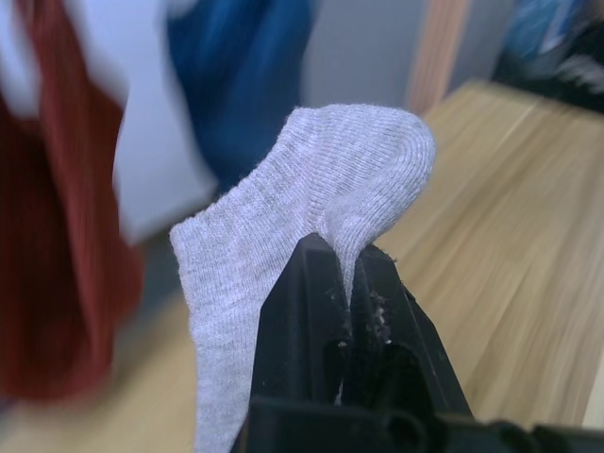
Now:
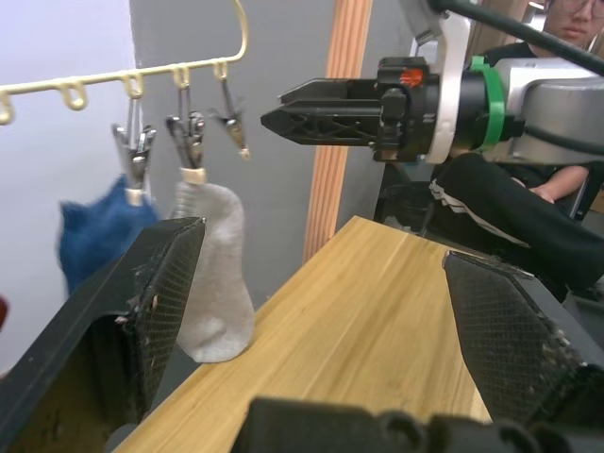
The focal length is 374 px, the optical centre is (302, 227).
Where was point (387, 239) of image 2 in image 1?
[510, 106]
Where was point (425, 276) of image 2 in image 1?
[560, 145]
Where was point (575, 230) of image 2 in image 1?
out of view
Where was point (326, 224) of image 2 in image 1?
[437, 83]
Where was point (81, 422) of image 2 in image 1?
on the gripper
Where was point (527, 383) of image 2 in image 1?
on the gripper
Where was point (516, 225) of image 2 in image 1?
out of view
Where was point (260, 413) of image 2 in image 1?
on the gripper
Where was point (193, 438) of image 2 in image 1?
hidden
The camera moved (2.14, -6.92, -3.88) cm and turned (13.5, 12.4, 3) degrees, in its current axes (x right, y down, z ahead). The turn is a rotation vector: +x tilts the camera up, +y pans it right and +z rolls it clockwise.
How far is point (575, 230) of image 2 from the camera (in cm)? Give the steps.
Match in image 1: out of view, so can't triangulate
Depth by eye ≈ 87.0 cm
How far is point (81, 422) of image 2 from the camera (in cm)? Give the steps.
Match in image 1: it moves with the camera, so can't triangulate
Depth by eye ≈ 5.9 cm
